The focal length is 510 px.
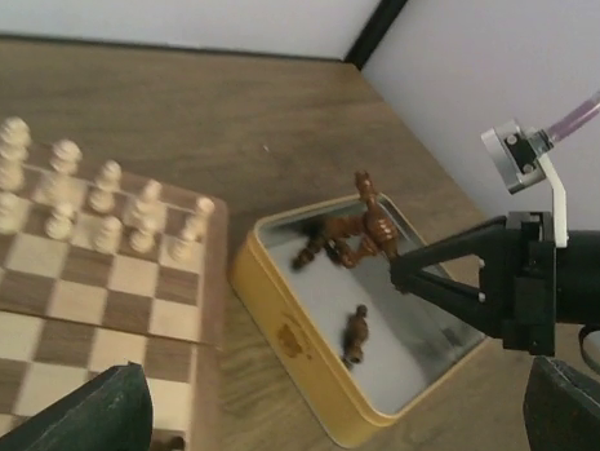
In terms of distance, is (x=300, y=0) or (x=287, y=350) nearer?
(x=287, y=350)

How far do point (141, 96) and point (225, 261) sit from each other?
0.754 ft

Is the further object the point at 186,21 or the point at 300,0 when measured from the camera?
the point at 300,0

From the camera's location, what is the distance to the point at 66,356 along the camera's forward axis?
30.9 cm

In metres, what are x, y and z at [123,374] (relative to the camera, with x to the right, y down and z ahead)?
(-0.030, 0.025, 0.089)

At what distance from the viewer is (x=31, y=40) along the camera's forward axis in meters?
0.542

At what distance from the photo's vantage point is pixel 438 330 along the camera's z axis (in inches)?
20.03

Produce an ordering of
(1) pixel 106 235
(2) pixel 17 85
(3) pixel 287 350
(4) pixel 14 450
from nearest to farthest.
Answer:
(4) pixel 14 450
(1) pixel 106 235
(3) pixel 287 350
(2) pixel 17 85

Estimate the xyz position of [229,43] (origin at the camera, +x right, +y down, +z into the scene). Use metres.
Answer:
(-0.099, -0.256, 0.710)

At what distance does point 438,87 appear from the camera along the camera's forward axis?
79.5 cm

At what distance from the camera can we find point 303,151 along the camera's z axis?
1.993ft

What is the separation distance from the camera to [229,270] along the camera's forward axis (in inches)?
17.33

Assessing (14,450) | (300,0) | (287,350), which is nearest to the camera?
(14,450)

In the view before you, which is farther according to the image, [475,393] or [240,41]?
[240,41]

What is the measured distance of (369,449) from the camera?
1.283ft

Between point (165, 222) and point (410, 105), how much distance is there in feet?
1.824

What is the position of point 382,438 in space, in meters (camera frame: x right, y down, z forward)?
(0.066, 0.169, 0.403)

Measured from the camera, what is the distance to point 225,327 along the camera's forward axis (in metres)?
0.402

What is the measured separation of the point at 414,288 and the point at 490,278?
5.4cm

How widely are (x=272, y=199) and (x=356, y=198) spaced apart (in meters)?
0.087

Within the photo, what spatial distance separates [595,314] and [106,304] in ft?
0.983

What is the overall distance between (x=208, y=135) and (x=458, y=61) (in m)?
0.438

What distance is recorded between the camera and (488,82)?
0.734 metres
